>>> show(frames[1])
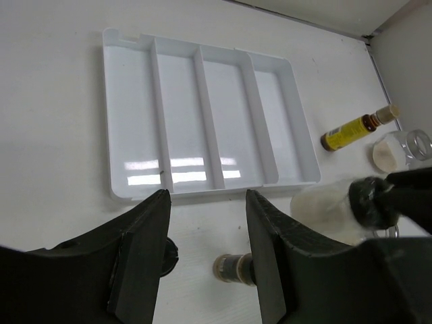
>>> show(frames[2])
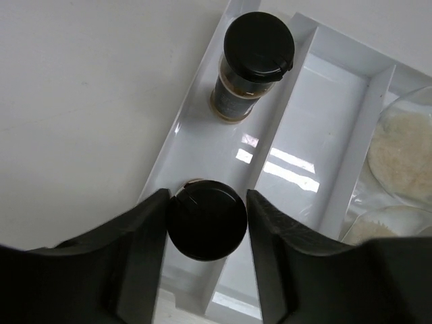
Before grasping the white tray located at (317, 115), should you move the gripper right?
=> Yes.
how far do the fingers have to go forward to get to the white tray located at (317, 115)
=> Roughly 4.7 inches.
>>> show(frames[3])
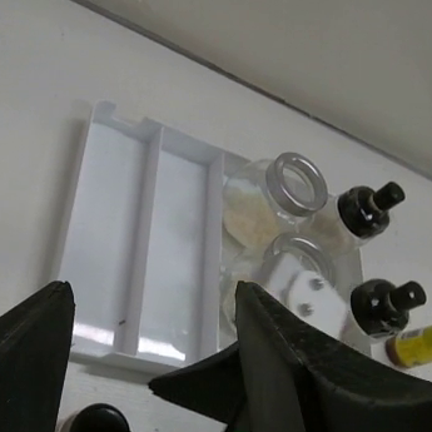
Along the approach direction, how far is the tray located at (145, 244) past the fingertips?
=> Roughly 8.7 inches.
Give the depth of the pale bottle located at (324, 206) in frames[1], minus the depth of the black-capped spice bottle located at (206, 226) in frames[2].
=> 7.2 inches.
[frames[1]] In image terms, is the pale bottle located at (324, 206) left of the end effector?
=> No.
